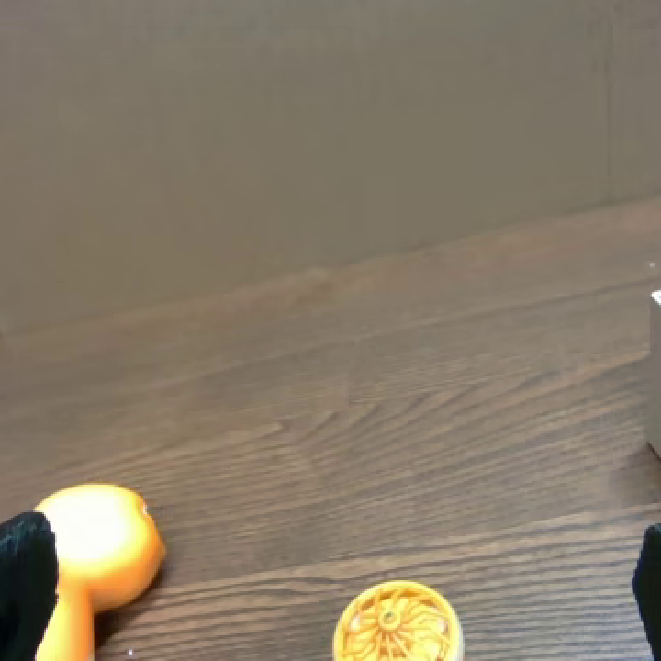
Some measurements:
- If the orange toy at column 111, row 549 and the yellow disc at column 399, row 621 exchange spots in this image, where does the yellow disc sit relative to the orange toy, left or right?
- Left
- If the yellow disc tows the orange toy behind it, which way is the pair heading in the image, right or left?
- Right
